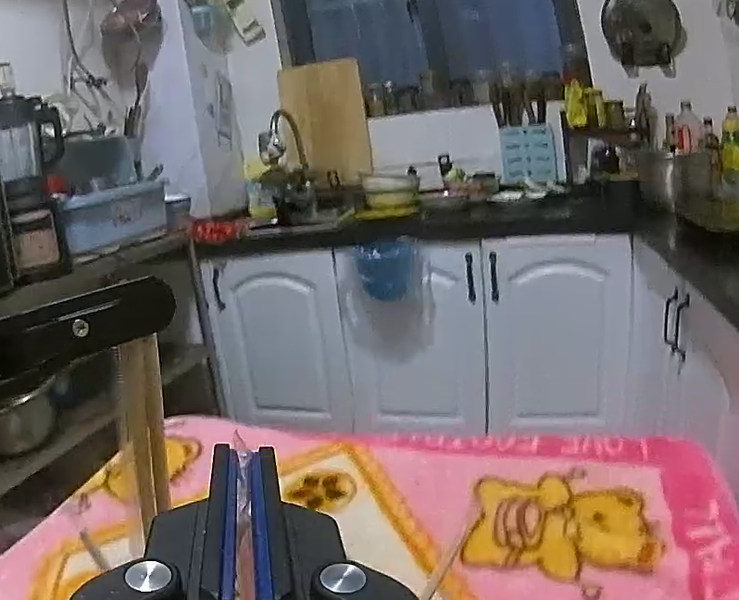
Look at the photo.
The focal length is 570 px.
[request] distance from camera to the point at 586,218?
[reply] about 1.38 metres
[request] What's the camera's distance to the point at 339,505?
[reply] about 0.61 metres
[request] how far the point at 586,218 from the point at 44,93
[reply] about 1.62 metres
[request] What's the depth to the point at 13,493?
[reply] about 0.99 metres
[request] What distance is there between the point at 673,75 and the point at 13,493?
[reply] about 2.28 metres
